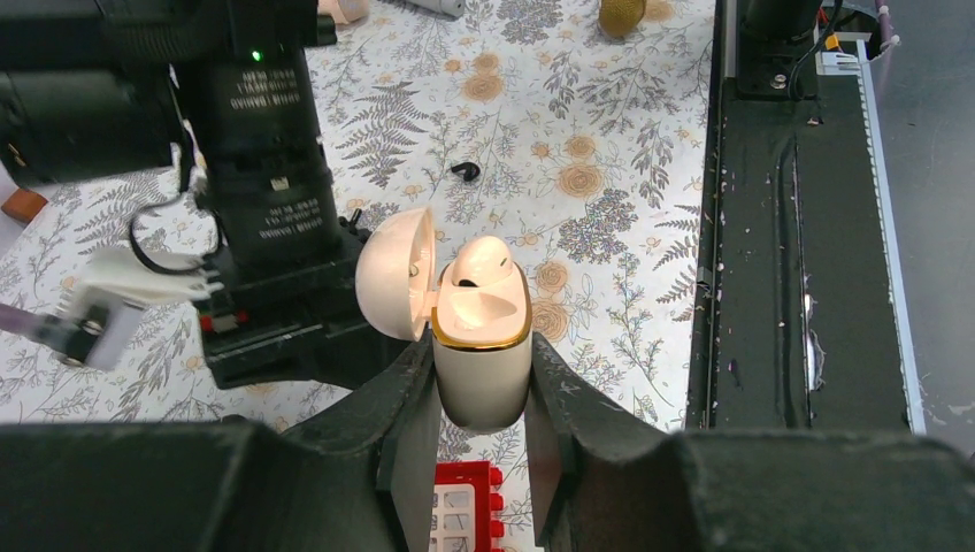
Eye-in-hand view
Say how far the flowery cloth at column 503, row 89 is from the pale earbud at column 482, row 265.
46.1 cm
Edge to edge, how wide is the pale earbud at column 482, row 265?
1.5 cm
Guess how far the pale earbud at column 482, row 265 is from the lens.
12.5 cm
